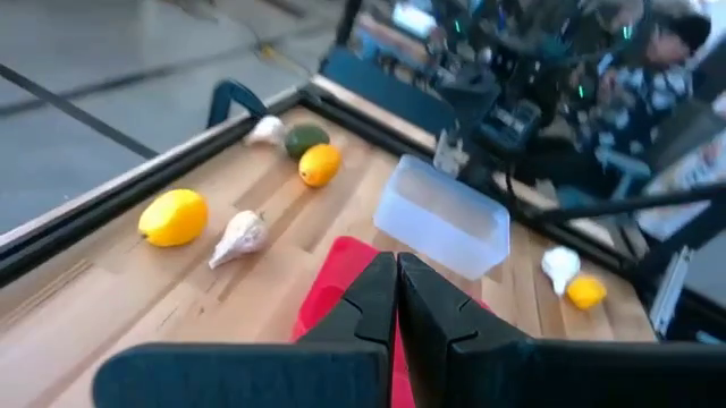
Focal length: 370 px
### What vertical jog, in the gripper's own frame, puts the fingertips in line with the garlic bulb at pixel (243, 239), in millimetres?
103 down

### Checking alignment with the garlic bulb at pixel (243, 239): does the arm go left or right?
left

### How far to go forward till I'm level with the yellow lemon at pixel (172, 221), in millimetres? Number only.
223

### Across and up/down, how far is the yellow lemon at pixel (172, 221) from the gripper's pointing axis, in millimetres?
193 to the left and 75 down

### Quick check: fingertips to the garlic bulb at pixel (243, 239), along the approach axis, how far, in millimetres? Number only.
243

